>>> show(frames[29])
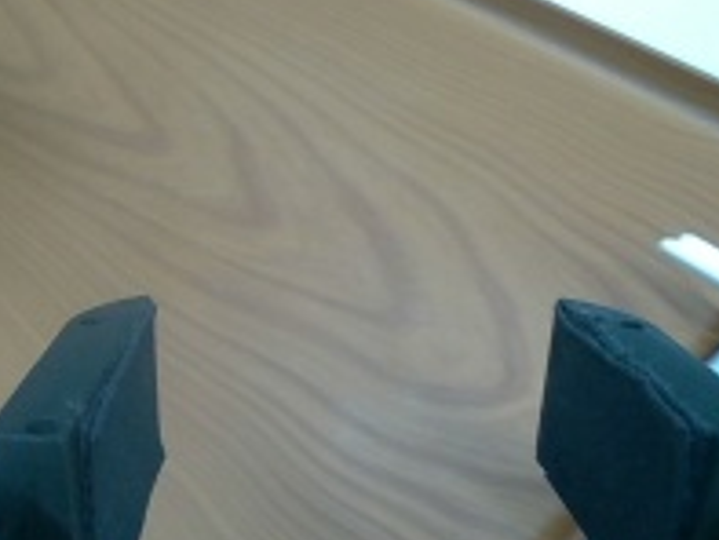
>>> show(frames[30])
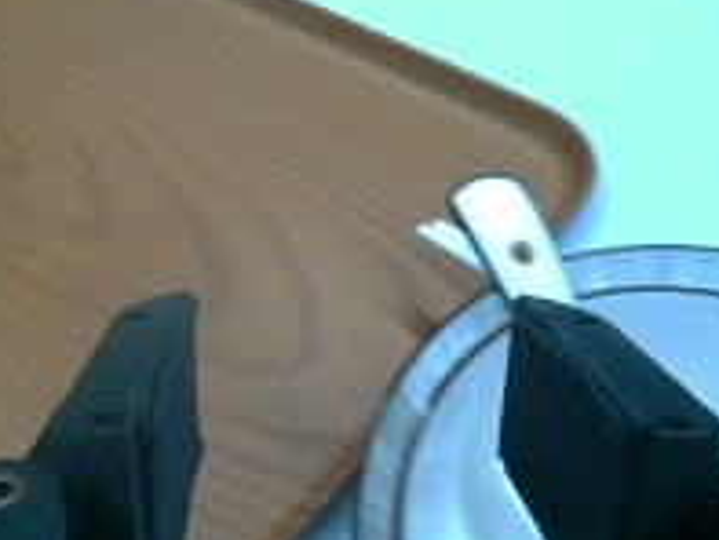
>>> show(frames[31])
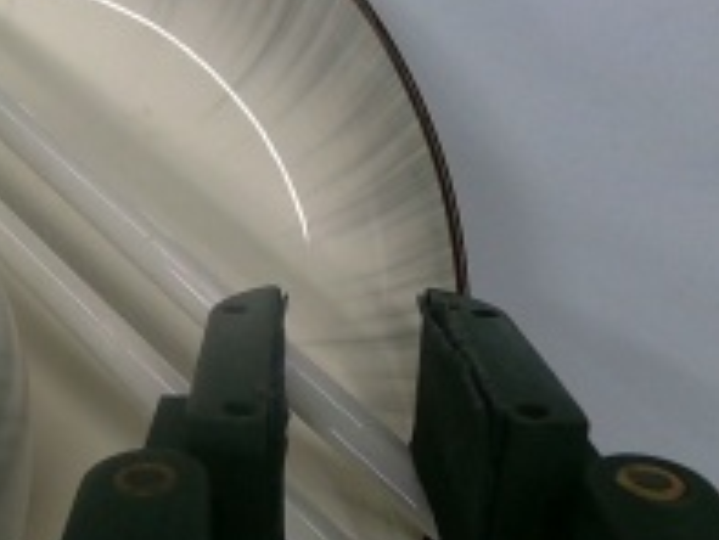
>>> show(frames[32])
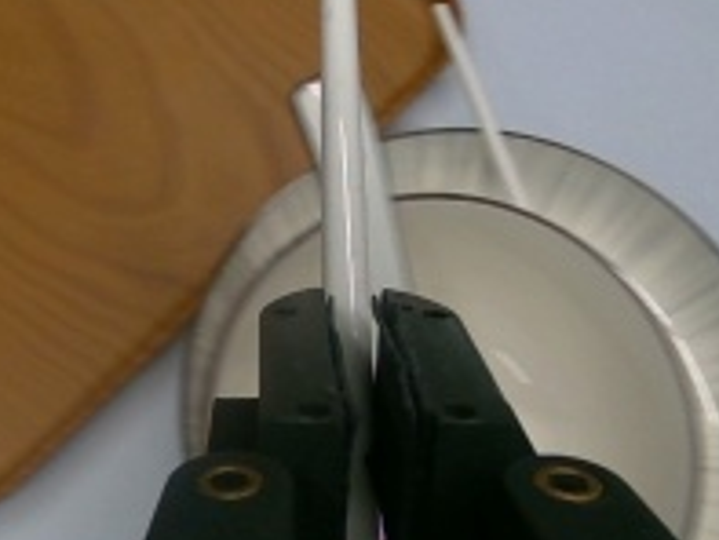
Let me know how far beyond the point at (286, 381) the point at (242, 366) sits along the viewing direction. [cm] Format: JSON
{"value_cm": 9.6}
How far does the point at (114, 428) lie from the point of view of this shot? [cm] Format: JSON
{"value_cm": 23.1}
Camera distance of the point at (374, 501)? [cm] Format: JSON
{"value_cm": 9.5}
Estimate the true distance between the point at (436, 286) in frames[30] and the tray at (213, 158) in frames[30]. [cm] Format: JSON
{"value_cm": 10.2}
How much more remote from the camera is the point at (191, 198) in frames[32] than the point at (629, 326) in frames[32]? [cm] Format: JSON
{"value_cm": 6.1}
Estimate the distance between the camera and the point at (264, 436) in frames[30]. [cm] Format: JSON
{"value_cm": 23.0}
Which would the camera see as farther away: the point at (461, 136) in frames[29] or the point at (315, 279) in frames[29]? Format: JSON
{"value": "point at (461, 136) in frames[29]"}
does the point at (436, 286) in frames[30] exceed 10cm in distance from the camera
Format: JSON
{"value": true}
